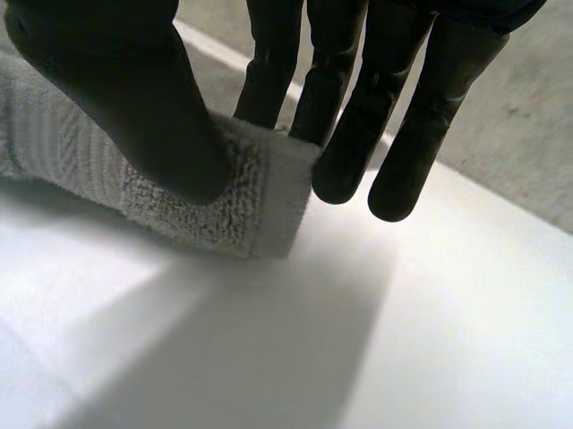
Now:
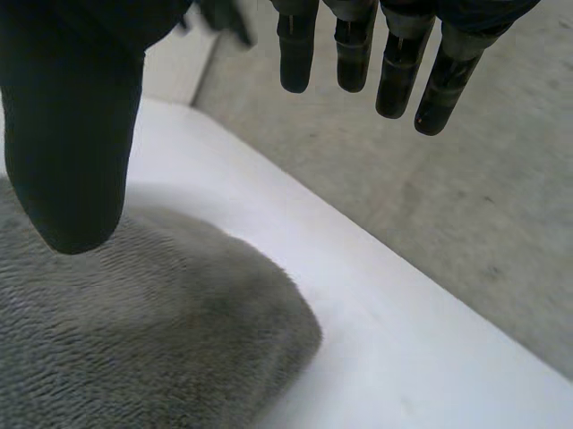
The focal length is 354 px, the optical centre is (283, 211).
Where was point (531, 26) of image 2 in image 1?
out of view
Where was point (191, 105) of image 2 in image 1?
out of view
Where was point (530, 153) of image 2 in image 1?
out of view
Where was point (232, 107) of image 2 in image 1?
out of view
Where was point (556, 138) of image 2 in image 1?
out of view
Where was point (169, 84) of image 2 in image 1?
out of view
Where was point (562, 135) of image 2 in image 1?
out of view
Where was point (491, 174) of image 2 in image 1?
out of view
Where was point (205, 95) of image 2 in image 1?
out of view
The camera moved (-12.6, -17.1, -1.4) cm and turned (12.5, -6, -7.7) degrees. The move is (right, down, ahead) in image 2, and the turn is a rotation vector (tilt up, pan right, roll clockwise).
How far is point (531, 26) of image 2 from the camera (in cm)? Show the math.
Same point in image 1: out of view, so can't triangulate
Depth ~ 52.1 cm
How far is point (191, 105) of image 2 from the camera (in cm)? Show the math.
Same point in image 1: out of view, so can't triangulate
Depth ~ 90.8 cm
